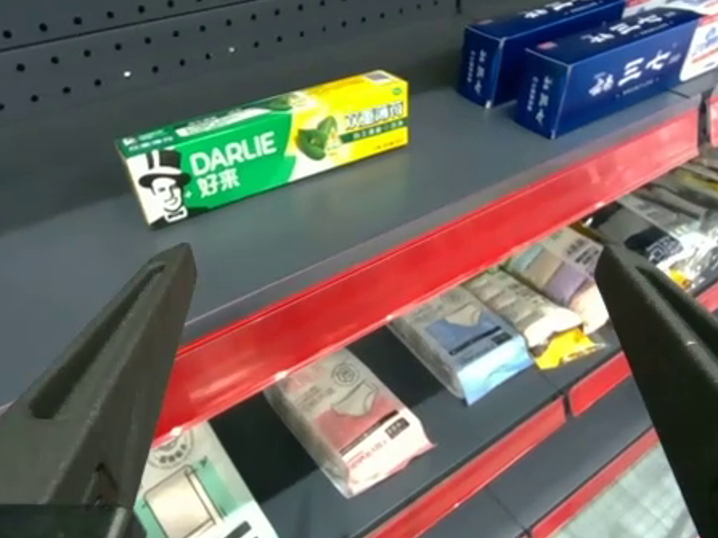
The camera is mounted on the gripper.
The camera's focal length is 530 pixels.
what is distance of the shelf near (330, 211) to the camera
[cm]
Answer: 32.7
what is distance of the spot at pixel (416, 118) to the camera
[cm]
Answer: 41.8
what is distance of the spot at pixel (709, 60) to the camera
[cm]
Answer: 46.1
what is distance of the spot at pixel (87, 424) to the camera
[cm]
Answer: 7.8
what is distance of the spot at pixel (360, 142) to the camera
[cm]
Answer: 36.0
